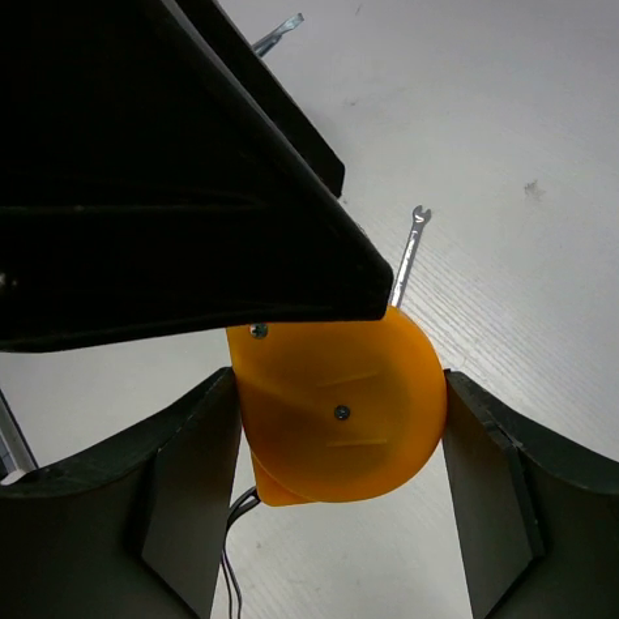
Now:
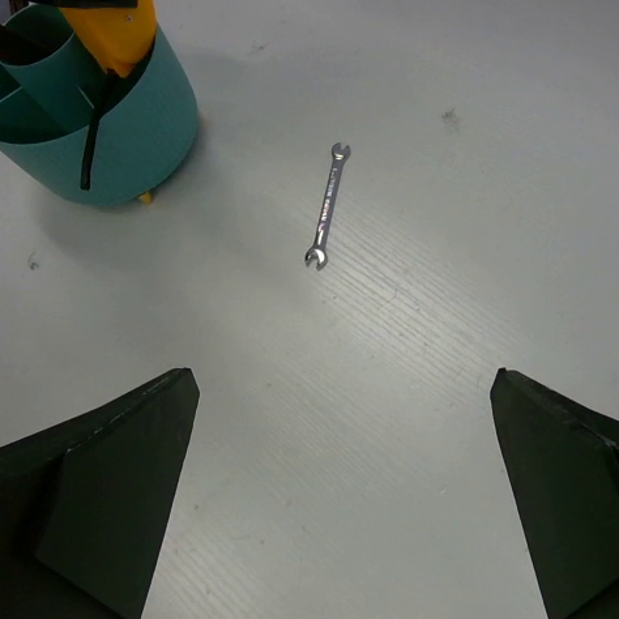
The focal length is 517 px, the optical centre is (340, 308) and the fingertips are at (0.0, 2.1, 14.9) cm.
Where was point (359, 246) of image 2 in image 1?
[433, 310]
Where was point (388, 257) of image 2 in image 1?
[460, 325]
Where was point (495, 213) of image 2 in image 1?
[570, 290]
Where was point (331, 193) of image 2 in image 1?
[409, 255]
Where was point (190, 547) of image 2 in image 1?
[250, 584]
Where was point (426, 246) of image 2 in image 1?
[498, 317]
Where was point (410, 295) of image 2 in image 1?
[479, 365]
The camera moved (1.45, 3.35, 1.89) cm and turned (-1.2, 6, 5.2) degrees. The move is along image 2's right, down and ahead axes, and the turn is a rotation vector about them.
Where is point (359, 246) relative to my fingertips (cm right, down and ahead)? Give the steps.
In image 1: (433, 310)
Lens distortion: small
With the camera's turn undone = (433, 310) rotated by (1.2, -6, -5.2) degrees = (377, 293)
Disparity in y = 293 − 246 = 47 px
Pixels from centre = 293 − 308 = -15 px
Depth = (focal length × move down − pixels from centre × move ahead) ÷ disparity = (517 × 3.35 − (-15) × 1.89) ÷ 47 = (1731.95 − (-28.35)) ÷ 47 = 1760.3 ÷ 47 = 37.5 cm
Right of the camera = (x − centre x) × depth ÷ focal length = (359 − 340) × 37.5 ÷ 517 = 1.4 cm
Down from the camera = (y − centre y) × depth ÷ focal length = (246 − 308) × 37.5 ÷ 517 = -4.5 cm
Offset = (right, down, depth) − fingertips = (1.4, -4.5, 37.5) − (0.0, 2.1, 14.9) = (1.4, -6.6, 22.6) cm
Between the fingers? no
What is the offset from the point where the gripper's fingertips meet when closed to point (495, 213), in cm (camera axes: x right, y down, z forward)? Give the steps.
In image 1: (570, 290)
Lens distortion: small
With the camera's turn undone = (570, 290) rotated by (1.2, -6, -5.2) degrees = (505, 262)
Disparity in y = 262 − 213 = 49 px
Pixels from centre = 262 − 308 = -46 px
Depth = (focal length × move down − pixels from centre × move ahead) ÷ disparity = (517 × 3.35 − (-46) × 1.89) ÷ 49 = (1731.95 − (-86.94)) ÷ 49 = 1818.89 ÷ 49 = 37.1 cm
Right of the camera = (x − centre x) × depth ÷ focal length = (495 − 340) × 37.1 ÷ 517 = 11.1 cm
Down from the camera = (y − centre y) × depth ÷ focal length = (213 − 308) × 37.1 ÷ 517 = -6.8 cm
Offset = (right, down, depth) − fingertips = (11.1, -6.8, 37.1) − (0.0, 2.1, 14.9) = (11.1, -8.9, 22.2) cm
Between the fingers? no
